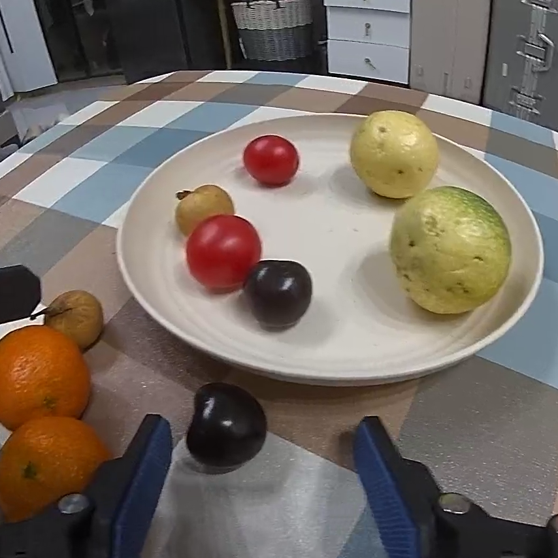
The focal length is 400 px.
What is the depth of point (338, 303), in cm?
17.3
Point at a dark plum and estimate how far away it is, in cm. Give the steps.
Position in the image: (226, 428)
Edge pixels: (190, 421), (265, 439)
Size in pixels = sqrt((265 - 190)**2 + (439 - 421)**2) = 77 px
Physical size ~ 2.5 cm
Depth = focal length * physical size / size in pixels = 400 * 2.5 / 77 = 13.0 cm
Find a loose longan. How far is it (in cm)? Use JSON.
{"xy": [74, 317], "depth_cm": 16.0}
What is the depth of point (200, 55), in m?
2.197
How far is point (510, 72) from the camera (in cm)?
128.1
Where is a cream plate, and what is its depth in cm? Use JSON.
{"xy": [490, 334], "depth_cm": 12.2}
